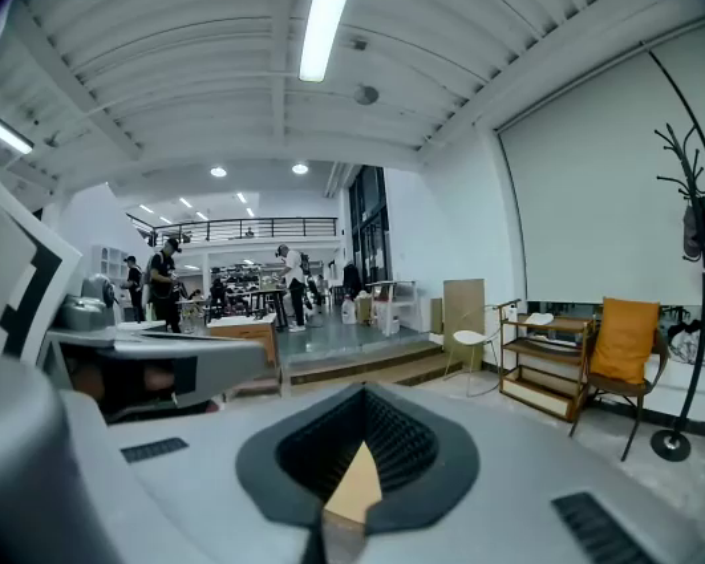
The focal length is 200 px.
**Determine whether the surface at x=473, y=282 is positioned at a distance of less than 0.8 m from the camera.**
no

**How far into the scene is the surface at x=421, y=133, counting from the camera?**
2.18 m

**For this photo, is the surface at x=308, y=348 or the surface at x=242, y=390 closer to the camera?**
the surface at x=242, y=390

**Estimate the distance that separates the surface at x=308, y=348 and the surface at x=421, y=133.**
3.12 m

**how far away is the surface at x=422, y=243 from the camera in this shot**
2.84 m

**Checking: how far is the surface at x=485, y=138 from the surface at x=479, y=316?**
1.88 m

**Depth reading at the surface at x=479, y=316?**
1.86 m

